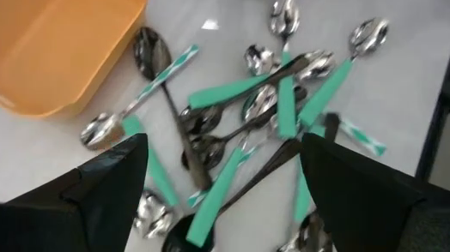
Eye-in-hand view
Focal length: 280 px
To hide the part of the orange bin at x=31, y=45, which half of the photo should you cover, the left or right?
=> left
After a 90-degree clockwise rotation of the image, is the black spoon at x=151, y=50 positioned above or below the teal handle at x=313, y=109?
=> above
Going by the picture, should the orange bin at x=31, y=45 be shifted right or left to make it less off-centre?
=> right
If objects are stored in an array ordered by image column, with index 0 at the left, which gets the last index: the black spoon at x=151, y=50 or the teal handle at x=313, y=109?
=> the teal handle
